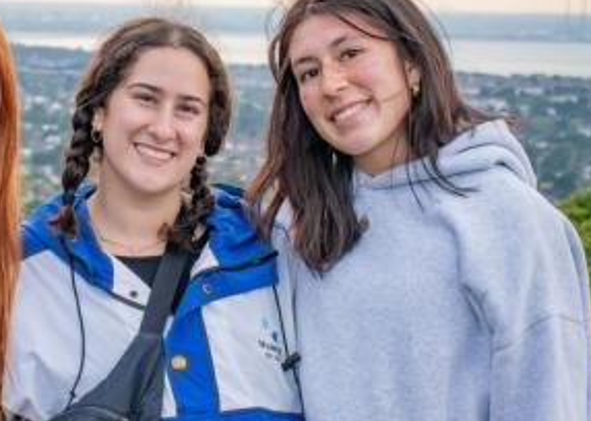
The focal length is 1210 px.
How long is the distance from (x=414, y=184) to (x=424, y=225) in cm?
13

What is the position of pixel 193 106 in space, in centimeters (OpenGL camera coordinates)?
(-27, 27, -316)

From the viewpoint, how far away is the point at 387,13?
3032mm

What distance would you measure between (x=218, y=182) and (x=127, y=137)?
0.43 m

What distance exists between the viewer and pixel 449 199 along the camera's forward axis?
2.87m

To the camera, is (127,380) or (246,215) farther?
(246,215)

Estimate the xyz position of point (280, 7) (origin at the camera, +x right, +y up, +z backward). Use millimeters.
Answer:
(-42, 524, -3179)

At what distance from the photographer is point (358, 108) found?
3.01 m

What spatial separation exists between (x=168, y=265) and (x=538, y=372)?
911mm

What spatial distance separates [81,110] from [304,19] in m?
0.65

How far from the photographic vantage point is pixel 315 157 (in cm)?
318

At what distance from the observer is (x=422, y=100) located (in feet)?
10.1

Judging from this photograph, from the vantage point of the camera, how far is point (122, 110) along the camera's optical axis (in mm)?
3093

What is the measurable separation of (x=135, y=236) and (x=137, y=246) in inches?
1.3

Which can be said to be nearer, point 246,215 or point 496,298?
point 496,298

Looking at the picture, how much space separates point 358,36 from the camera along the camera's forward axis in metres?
3.02

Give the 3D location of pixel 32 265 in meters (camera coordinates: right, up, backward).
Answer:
(-0.66, -0.14, -3.00)

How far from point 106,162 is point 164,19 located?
0.41 metres

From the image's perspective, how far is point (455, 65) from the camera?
10.5ft

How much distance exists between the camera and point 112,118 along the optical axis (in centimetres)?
312

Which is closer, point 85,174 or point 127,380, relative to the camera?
point 127,380
